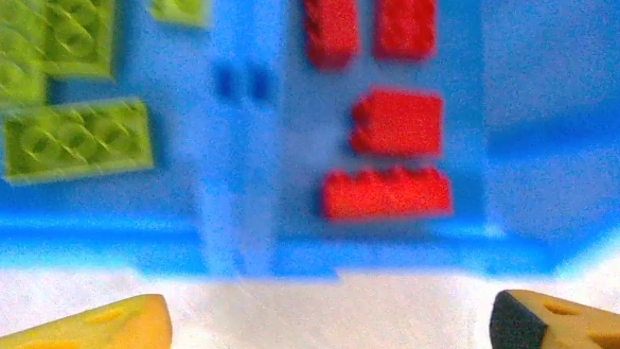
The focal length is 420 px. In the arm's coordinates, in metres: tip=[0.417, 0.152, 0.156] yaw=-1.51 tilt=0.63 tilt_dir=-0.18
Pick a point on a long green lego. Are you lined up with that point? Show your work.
Long green lego: at (17, 2)
Where the gripper would land if it went straight down: (296, 273)
Gap right in the picture: about -0.138 m
Gap up in the picture: about 0.131 m
Picture right, in the arm's axes = (cos(yaw), sin(yaw)) = (cos(-1.51), sin(-1.51)) = (0.061, -0.998)
Picture up, in the arm's axes = (-sin(yaw), cos(yaw)) = (0.998, 0.061)
Move = gap right * picture right + gap up * picture up = -0.138 * (0.061, -0.998) + 0.131 * (0.998, 0.061) = (0.122, 0.146) m
Goal = tip + move = (0.417, 0.152) + (0.122, 0.146) = (0.539, 0.298) m
Distance to move = sqrt(0.122^2 + 0.146^2) = 0.190 m
Lined up (within 0.02 m)? 0.190 >= 0.02, so no
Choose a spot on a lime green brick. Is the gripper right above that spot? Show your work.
Lime green brick: at (65, 141)
Where the gripper would land if it went straight down: (296, 273)
Gap right in the picture: about -0.109 m
Gap up in the picture: about 0.060 m
Picture right, in the arm's axes = (cos(yaw), sin(yaw)) = (cos(-1.51), sin(-1.51)) = (0.061, -0.998)
Picture up, in the arm's axes = (-sin(yaw), cos(yaw)) = (0.998, 0.061)
Move = gap right * picture right + gap up * picture up = -0.109 * (0.061, -0.998) + 0.060 * (0.998, 0.061) = (0.053, 0.112) m
Goal = tip + move = (0.417, 0.152) + (0.053, 0.112) = (0.470, 0.264) m
Distance to move = sqrt(0.053^2 + 0.112^2) = 0.124 m
Lined up (within 0.02 m)? 0.124 >= 0.02, so no
